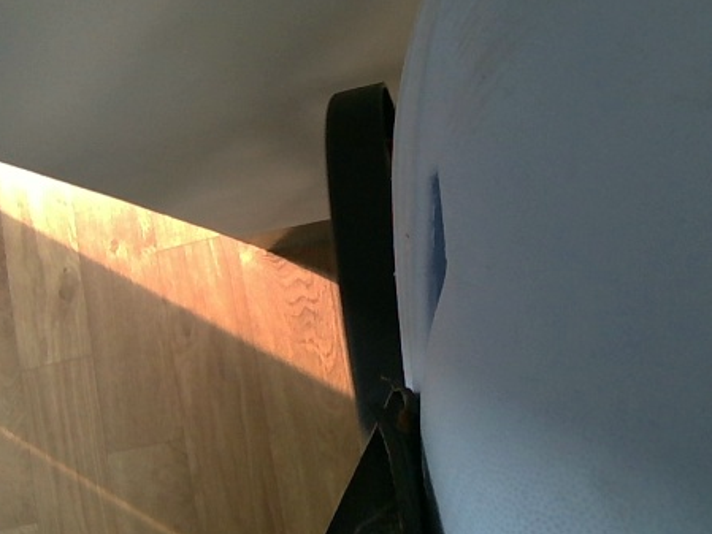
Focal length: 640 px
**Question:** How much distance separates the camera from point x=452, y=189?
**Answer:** Approximately 7 cm

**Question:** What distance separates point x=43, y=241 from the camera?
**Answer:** Approximately 73 cm

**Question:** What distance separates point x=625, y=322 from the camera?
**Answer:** Approximately 6 cm

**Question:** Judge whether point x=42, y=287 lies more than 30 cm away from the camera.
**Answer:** Yes

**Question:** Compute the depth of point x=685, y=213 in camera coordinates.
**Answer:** Approximately 6 cm

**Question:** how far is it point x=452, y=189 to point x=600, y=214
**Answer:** Approximately 2 cm

